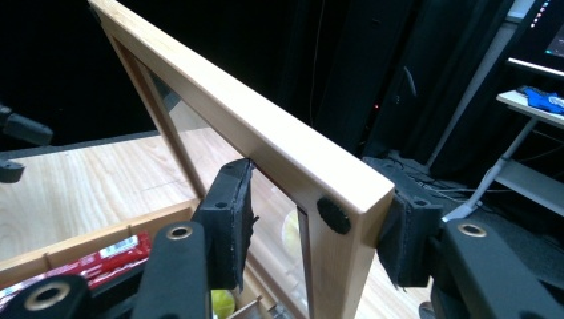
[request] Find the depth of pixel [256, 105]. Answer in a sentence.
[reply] From the lens, pixel [256, 105] is about 0.096m away.
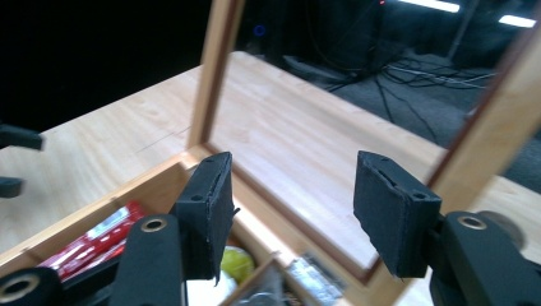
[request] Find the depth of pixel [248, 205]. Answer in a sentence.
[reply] From the lens, pixel [248, 205] is about 0.236m away.
